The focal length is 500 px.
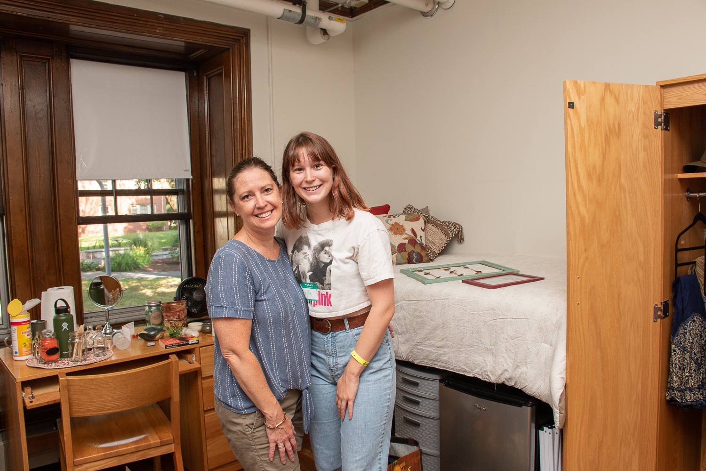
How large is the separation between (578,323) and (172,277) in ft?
8.74

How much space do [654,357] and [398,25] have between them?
2.64m

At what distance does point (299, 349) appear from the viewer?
150cm

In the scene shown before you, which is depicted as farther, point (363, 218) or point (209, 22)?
point (209, 22)

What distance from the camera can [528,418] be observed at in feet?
6.49

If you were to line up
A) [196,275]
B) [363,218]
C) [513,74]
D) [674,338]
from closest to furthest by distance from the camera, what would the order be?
[363,218] → [674,338] → [513,74] → [196,275]

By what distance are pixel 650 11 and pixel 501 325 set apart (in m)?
1.61

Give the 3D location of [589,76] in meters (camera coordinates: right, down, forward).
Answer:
(1.20, -0.81, 2.53)

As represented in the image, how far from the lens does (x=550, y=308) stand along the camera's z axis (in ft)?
6.32

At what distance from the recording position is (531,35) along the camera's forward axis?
2760mm

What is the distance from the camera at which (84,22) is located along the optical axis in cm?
265

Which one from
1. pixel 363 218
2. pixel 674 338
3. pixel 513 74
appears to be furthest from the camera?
pixel 513 74

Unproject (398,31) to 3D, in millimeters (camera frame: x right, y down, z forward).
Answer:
(320, -1440, 3518)

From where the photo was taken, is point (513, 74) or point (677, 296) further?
point (513, 74)

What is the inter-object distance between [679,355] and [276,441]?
63.9 inches

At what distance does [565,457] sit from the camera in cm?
187

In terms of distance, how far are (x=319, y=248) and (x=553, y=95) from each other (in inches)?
71.2

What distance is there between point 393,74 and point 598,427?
103 inches

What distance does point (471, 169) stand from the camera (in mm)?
3098

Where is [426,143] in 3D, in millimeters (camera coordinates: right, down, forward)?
(498, -623, 3373)

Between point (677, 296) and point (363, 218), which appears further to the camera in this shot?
point (677, 296)

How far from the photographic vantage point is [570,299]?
179 centimetres

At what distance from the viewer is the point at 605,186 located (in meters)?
1.82
